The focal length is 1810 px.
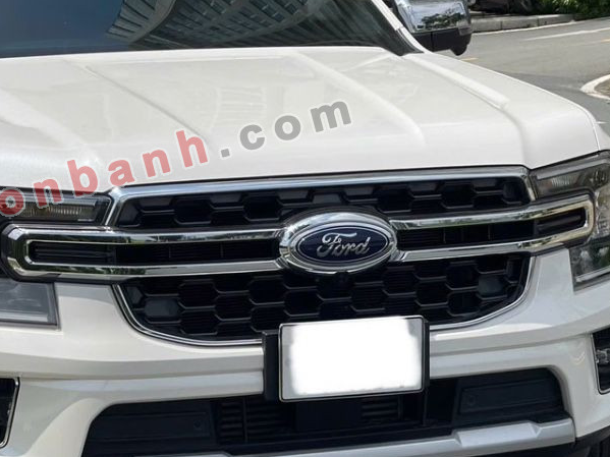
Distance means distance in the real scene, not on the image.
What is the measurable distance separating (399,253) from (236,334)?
404mm

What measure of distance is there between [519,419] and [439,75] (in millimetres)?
1066

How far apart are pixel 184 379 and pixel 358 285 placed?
0.45 m

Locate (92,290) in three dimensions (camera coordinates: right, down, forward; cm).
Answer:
(-45, 13, 381)

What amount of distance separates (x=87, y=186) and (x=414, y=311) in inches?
31.3

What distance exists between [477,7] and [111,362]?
2584cm

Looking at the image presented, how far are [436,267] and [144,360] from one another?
0.71 m

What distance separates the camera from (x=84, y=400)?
3787mm

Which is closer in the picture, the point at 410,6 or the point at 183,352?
the point at 183,352

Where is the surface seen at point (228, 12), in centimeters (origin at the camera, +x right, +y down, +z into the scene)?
(-22, -63, 526)

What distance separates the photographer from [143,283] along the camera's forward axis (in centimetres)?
385

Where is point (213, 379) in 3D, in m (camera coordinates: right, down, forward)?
(-0.19, 0.32, 3.85)

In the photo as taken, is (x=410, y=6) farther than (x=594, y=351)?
Yes

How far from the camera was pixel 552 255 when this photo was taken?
4199 mm

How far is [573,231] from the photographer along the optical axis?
4.24 m

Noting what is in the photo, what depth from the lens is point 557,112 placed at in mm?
4409

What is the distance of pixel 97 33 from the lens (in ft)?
16.8

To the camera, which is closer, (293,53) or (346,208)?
(346,208)

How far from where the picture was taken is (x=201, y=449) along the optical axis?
12.7ft

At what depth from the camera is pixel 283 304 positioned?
394 cm

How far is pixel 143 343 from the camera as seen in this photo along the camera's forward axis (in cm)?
382
